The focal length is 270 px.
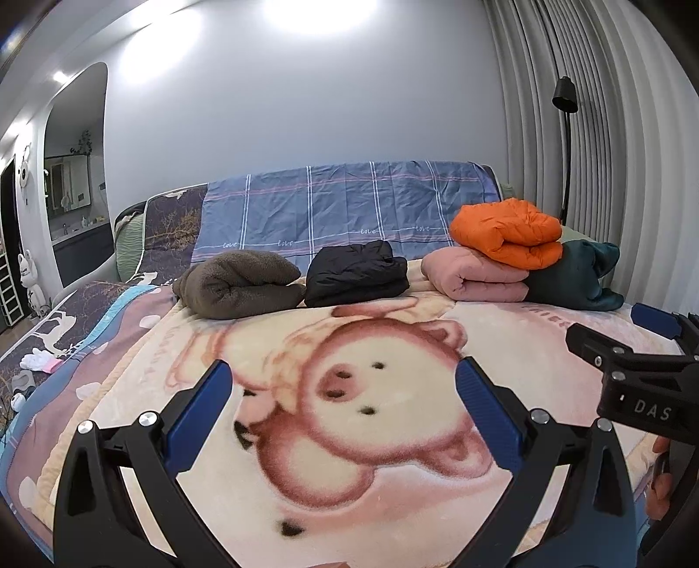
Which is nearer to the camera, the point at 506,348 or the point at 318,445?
the point at 318,445

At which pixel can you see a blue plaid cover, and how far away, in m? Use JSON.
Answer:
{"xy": [340, 205], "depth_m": 1.149}

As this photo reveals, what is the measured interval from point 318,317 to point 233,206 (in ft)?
2.91

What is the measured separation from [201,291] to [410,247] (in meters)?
0.82

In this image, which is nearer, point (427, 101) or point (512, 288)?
point (512, 288)

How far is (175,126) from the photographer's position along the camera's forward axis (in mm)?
1116

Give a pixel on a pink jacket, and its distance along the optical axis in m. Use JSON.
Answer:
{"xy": [474, 280], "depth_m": 0.519}

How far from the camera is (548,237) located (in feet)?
1.43

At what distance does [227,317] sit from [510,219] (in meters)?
0.62

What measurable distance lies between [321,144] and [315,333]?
1095 millimetres

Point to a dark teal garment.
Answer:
(577,280)

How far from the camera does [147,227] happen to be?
1.12 meters

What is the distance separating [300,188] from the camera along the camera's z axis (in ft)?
3.81

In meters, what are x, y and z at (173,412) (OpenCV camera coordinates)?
(-0.058, 0.043, 0.070)

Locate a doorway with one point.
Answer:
[74,174]

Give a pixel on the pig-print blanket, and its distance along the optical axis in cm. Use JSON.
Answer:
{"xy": [349, 458], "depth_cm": 23.2}

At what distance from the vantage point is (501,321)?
416 mm

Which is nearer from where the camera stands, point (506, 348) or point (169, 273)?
point (506, 348)

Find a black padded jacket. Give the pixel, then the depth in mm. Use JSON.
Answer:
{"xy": [355, 275], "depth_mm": 575}

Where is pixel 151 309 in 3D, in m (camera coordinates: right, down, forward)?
(-0.566, 0.071, 0.642)

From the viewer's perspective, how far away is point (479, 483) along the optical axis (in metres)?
0.18

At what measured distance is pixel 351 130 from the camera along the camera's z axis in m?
1.20

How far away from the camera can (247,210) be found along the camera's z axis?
1131mm
